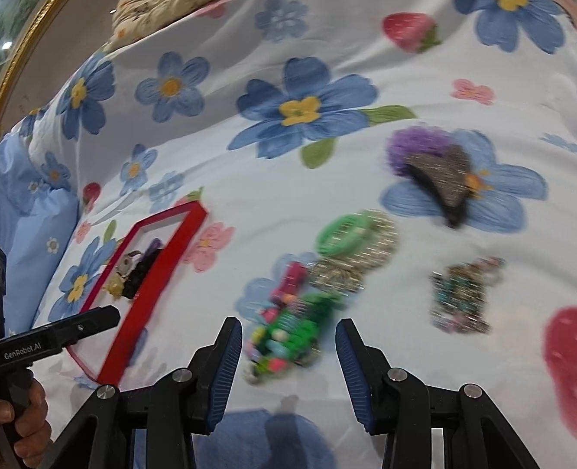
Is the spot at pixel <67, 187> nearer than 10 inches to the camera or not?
no
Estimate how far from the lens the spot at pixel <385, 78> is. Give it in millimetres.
about 402 millimetres
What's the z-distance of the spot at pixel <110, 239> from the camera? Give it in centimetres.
about 51.1 centimetres
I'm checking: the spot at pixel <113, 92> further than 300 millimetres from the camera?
yes
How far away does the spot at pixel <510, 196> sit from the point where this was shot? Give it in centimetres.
about 18.1 centimetres
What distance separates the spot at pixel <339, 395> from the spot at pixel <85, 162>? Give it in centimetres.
about 83.1 centimetres
